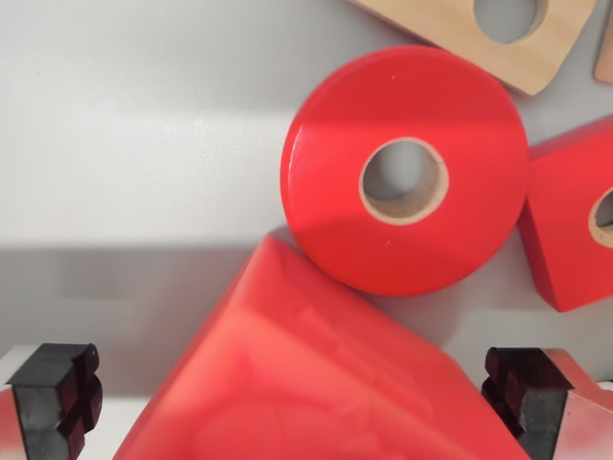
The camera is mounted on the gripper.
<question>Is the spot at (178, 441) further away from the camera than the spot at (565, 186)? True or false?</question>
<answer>False</answer>
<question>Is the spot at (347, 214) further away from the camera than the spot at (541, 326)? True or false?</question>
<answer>False</answer>
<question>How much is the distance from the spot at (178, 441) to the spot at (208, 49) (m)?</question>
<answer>0.070 m</answer>
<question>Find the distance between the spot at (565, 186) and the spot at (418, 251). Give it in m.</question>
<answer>0.032 m</answer>
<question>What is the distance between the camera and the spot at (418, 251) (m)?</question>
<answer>0.094 m</answer>
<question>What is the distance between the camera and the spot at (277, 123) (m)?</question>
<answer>0.100 m</answer>
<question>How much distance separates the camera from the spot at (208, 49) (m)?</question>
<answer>0.096 m</answer>
